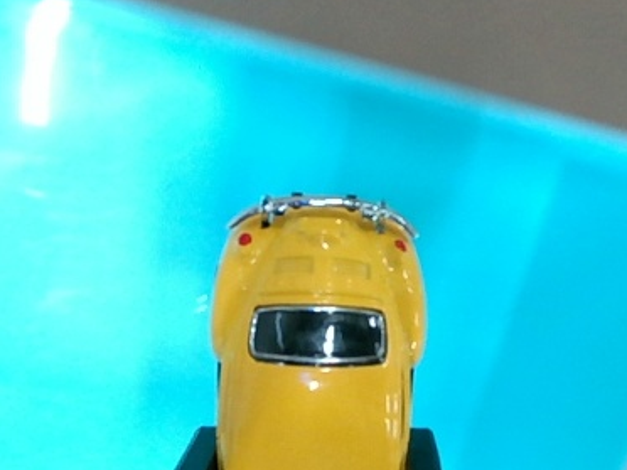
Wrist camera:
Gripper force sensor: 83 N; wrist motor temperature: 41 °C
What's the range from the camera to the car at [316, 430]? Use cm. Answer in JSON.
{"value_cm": 12.9}
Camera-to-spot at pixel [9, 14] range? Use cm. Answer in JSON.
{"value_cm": 24.0}
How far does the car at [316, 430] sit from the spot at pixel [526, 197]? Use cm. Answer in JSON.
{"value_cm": 21.0}
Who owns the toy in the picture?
The photo can't tell.
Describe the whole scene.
A yellow toy car with a silver bumper is seen from above on a glossy bright blue surface. Dark gripper tips show at the bottom edge on either side of it, and a blurry brownish-grey area lies beyond the blue at the top.
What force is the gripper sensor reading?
The gripper force sensor reads 83 N.
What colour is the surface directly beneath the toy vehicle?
It is bright blue.
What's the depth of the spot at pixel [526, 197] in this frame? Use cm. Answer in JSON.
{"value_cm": 30.4}
